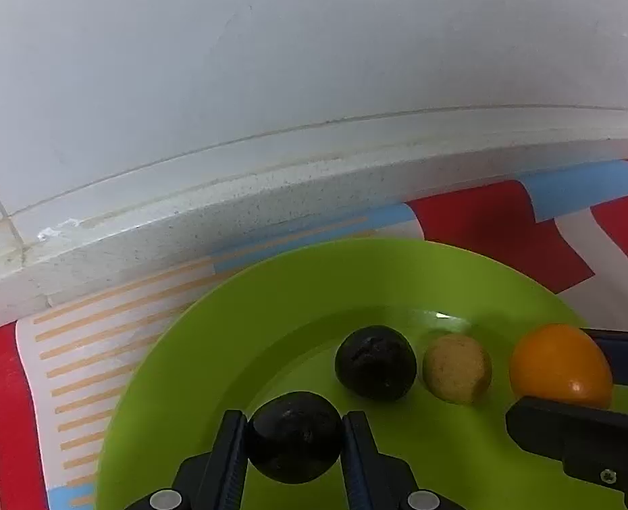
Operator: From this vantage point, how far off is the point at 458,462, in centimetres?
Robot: 13.5cm
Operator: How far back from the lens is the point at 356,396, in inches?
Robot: 6.0in
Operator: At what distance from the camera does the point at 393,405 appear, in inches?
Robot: 5.9in
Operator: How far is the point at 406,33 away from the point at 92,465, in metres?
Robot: 0.228m
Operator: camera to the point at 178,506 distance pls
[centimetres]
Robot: 6.6cm
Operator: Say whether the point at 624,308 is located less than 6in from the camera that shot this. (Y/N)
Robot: N
